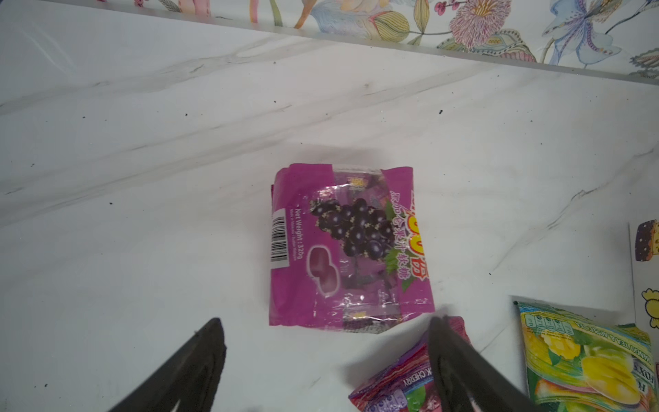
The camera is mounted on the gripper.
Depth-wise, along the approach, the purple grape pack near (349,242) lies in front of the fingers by 10cm.
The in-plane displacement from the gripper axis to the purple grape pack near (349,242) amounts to 2cm to the right and 3cm down.
